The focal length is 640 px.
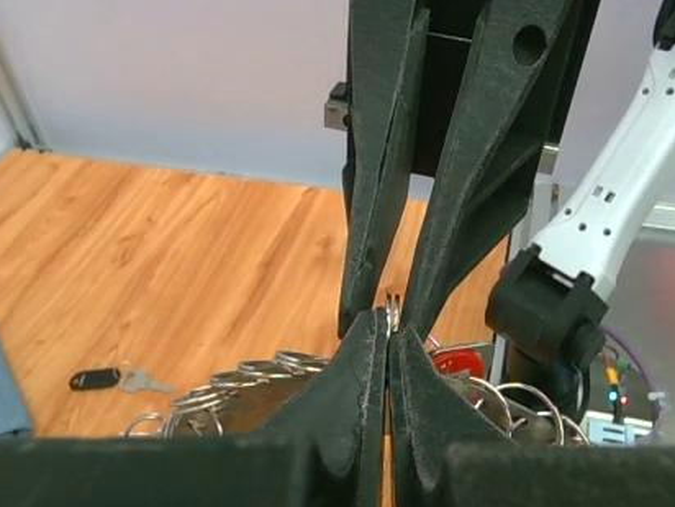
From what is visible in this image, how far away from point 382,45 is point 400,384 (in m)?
0.090

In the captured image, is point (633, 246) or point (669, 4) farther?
point (633, 246)

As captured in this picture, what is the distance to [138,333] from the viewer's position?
0.666 meters

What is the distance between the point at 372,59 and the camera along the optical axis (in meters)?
0.156

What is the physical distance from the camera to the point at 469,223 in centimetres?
17.3

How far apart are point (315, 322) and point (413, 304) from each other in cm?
51.2

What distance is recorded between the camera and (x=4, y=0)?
0.848 meters

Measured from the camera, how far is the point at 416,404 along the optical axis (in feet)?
0.301

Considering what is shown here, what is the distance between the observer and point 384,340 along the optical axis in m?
0.125

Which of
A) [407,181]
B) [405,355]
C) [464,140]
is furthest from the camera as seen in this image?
[407,181]

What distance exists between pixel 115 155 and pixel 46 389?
0.451 m

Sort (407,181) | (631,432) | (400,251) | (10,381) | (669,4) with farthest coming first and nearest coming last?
(400,251) → (10,381) → (631,432) → (669,4) → (407,181)

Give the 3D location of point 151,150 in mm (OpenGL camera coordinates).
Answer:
(-268, 150, -951)

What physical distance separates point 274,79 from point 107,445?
2.657 feet

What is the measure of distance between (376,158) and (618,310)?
1.841ft

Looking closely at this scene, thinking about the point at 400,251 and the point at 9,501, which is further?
the point at 400,251

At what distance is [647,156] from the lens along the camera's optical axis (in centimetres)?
45.2

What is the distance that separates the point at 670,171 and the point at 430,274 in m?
0.385

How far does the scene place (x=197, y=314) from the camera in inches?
26.73

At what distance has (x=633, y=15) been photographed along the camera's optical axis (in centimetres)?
63.9

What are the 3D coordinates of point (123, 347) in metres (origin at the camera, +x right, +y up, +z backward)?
(-0.212, -0.093, -0.654)

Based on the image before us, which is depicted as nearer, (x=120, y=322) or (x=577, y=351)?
(x=577, y=351)

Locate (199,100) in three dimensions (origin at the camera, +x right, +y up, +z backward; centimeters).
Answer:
(-18.2, 20.2, -86.6)
